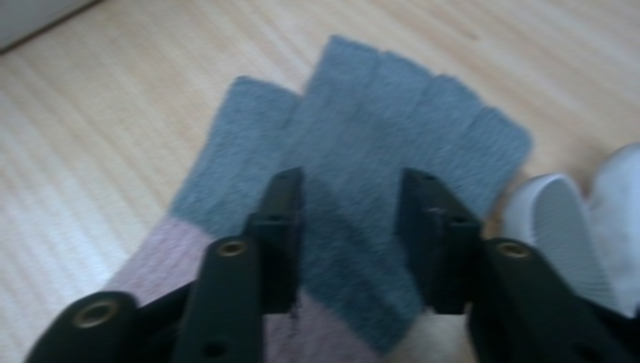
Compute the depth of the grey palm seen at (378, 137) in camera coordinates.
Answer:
11.5 centimetres
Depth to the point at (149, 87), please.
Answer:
14.1 centimetres
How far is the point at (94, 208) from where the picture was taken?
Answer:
12.1 centimetres
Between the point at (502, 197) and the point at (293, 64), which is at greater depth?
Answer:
the point at (293, 64)
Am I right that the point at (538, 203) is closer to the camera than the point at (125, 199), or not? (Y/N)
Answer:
Y
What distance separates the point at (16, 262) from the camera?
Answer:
11.3 centimetres
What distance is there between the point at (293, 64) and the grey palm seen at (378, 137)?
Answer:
5.9 centimetres
